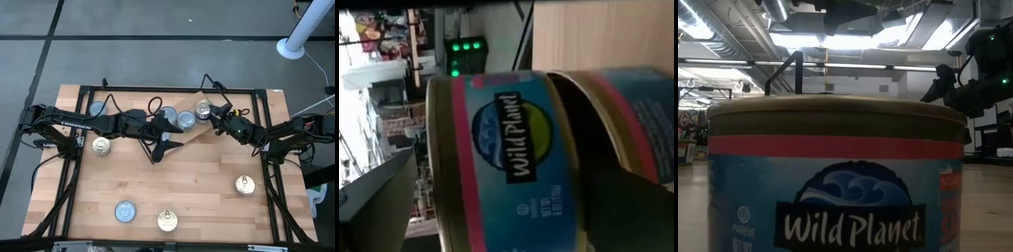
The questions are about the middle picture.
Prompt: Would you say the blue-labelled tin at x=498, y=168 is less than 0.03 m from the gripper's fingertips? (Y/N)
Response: Y

